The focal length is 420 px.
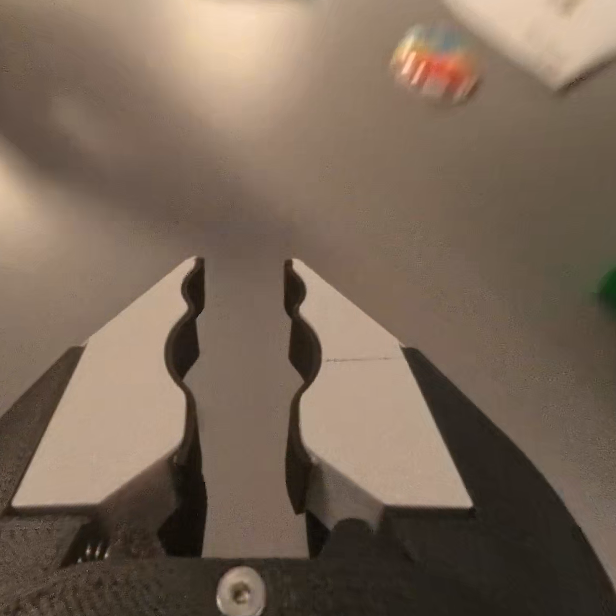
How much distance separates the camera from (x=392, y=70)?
32.3 centimetres

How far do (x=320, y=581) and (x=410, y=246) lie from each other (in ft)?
0.759

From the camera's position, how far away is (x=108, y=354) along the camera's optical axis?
88mm

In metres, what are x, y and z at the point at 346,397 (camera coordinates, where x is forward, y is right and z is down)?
(0.084, 0.006, 0.017)

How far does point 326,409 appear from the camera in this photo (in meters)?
0.081

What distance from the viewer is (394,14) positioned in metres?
0.349

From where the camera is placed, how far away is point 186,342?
10.1cm

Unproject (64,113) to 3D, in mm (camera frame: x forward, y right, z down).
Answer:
(239, -151, -121)

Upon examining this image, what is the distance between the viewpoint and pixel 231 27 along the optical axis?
30.1cm

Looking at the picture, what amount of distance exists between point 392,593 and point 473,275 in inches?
9.41

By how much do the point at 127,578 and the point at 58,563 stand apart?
1.2cm

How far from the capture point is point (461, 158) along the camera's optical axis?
0.998 ft

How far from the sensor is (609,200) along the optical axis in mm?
321

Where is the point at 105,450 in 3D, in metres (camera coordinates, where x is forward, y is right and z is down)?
(0.068, -0.035, 0.024)

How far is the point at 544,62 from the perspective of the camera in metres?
0.361
